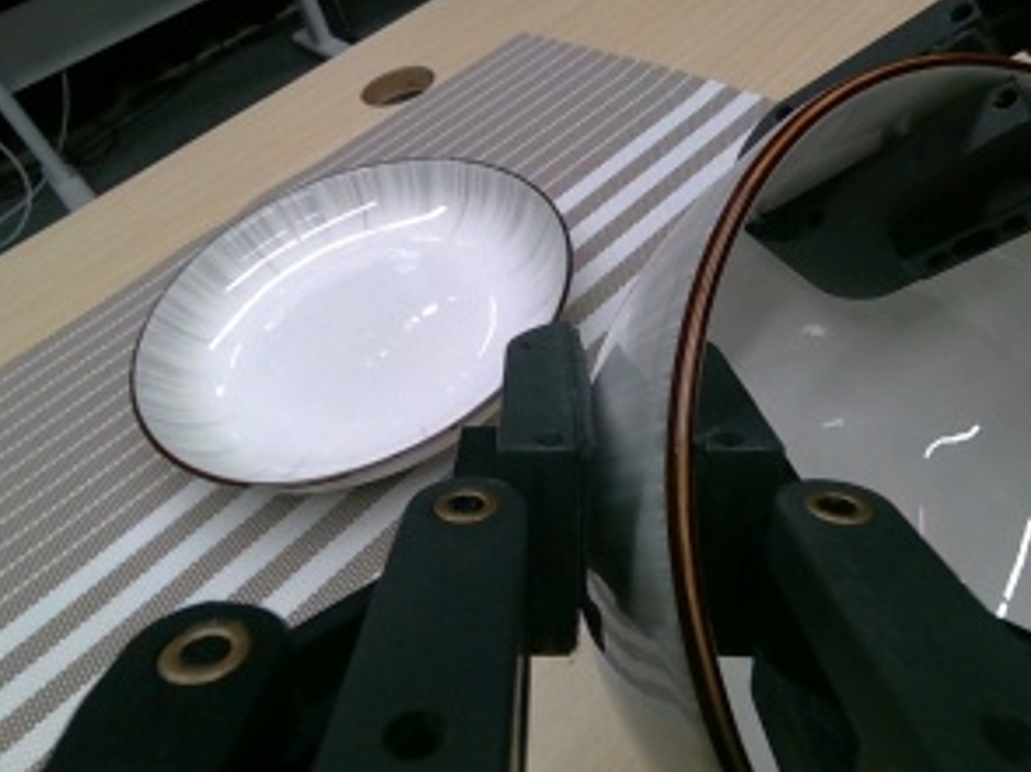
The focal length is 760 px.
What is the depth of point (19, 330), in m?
0.390
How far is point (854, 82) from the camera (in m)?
0.094
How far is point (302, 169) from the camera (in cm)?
44.2
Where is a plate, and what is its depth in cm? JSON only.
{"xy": [333, 323], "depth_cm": 33.3}
